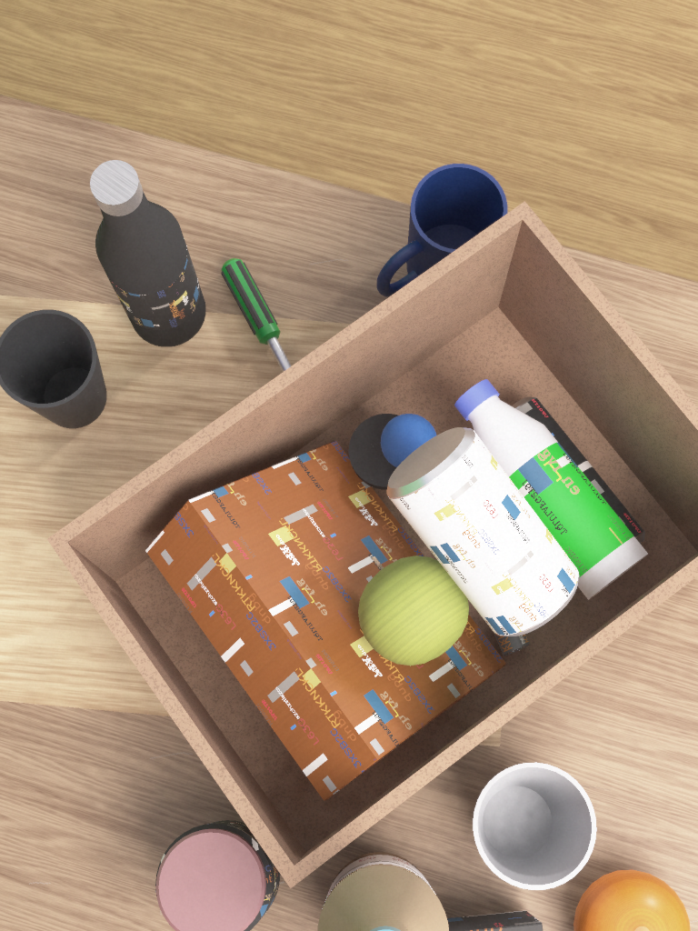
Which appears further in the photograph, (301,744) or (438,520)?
(301,744)

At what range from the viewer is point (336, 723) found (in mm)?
834

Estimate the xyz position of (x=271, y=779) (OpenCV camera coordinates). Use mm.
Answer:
(-56, 226, 971)

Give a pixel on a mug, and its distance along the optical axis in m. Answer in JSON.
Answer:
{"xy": [444, 219], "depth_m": 1.058}

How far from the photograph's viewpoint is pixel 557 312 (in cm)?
94.2

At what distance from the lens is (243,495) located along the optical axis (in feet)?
2.929

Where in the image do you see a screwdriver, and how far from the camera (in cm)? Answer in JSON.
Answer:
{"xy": [254, 307], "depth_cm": 103.7}

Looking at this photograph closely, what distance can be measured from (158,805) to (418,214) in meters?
0.475

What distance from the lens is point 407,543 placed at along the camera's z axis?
961mm

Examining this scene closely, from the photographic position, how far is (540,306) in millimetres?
966

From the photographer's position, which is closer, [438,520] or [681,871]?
[438,520]

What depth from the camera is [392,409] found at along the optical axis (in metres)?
1.033

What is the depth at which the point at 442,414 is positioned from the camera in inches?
40.63

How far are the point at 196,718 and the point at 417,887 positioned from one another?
0.180 m

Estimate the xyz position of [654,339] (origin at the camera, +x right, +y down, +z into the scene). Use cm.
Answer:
(23.8, -9.8, 104.8)

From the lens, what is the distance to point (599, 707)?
98.4 centimetres

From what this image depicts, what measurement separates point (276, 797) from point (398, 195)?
1311 millimetres

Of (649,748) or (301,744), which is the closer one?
(301,744)

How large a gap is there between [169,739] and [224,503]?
210 mm
